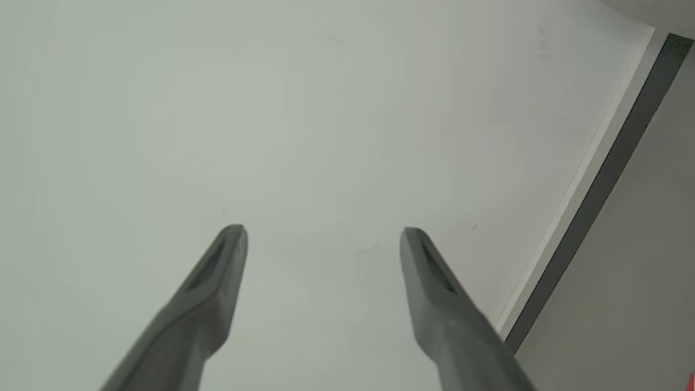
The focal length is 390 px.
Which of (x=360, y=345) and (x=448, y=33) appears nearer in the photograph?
(x=448, y=33)

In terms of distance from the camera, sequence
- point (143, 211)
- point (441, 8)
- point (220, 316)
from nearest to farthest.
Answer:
point (220, 316), point (441, 8), point (143, 211)

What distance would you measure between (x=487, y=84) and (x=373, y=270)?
13.39 inches

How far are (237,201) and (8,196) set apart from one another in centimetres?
35.1

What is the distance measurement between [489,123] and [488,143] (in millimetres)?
30

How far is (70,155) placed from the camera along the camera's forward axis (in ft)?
1.76

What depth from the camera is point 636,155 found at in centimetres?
60.2

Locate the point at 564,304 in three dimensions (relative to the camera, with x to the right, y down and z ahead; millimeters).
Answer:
(388, 196, 704)

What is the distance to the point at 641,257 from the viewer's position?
570 millimetres

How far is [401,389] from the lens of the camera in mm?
819

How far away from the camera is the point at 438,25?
0.50 m

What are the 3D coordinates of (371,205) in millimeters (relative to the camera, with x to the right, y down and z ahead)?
(35, 17, 609)

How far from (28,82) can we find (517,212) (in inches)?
28.55

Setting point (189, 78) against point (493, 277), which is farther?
point (493, 277)

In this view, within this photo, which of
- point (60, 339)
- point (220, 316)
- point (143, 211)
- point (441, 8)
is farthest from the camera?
point (60, 339)

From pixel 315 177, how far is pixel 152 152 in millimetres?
236

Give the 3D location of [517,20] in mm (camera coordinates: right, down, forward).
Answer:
(210, -218, 500)

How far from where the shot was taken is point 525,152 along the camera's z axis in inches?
23.05

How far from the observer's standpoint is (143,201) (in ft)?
1.90

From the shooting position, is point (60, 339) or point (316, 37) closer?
point (316, 37)

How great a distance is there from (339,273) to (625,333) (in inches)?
17.38

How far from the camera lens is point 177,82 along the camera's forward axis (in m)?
0.50

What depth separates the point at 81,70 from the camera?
487 millimetres
